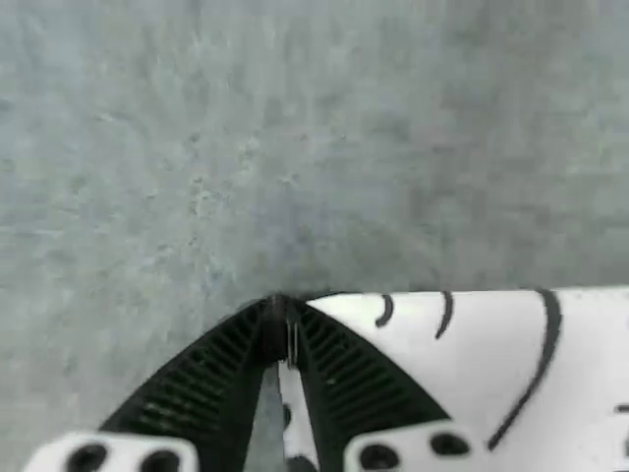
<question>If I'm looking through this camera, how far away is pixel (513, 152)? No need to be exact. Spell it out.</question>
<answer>thirteen centimetres</answer>
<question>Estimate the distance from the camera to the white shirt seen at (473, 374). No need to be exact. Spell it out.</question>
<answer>twelve centimetres</answer>
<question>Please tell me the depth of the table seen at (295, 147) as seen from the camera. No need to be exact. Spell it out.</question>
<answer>thirteen centimetres</answer>
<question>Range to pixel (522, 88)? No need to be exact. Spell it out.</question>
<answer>thirteen centimetres</answer>
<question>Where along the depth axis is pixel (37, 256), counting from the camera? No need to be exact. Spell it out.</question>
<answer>twelve centimetres</answer>
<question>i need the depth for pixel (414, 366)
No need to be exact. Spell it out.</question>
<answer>twelve centimetres</answer>
